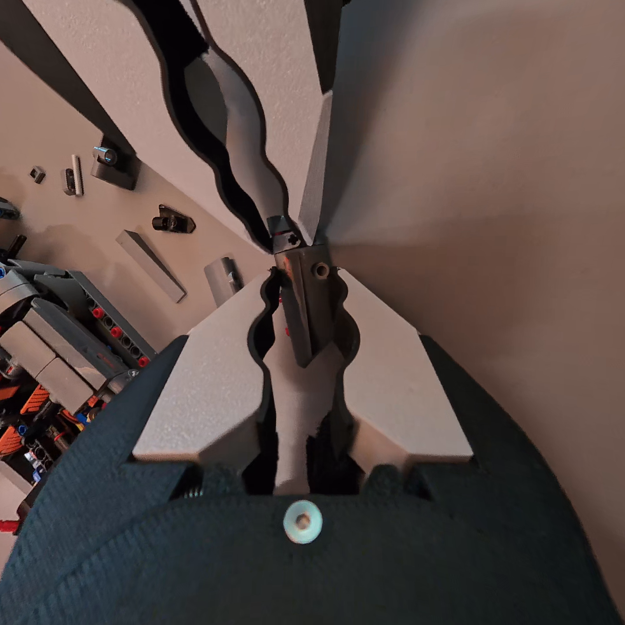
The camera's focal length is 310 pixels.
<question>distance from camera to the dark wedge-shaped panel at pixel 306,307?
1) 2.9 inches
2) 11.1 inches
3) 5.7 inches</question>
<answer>3)</answer>
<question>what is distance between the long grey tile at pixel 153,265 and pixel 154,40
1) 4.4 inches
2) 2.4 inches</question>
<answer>1)</answer>
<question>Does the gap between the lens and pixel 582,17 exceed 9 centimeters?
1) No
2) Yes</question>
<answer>2)</answer>
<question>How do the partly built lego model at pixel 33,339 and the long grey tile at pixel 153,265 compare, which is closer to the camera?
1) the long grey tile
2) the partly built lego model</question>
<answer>2)</answer>
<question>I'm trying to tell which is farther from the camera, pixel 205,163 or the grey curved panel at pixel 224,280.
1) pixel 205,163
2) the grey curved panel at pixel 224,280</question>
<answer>2)</answer>
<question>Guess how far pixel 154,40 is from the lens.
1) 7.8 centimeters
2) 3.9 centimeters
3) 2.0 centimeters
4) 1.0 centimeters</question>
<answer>1)</answer>
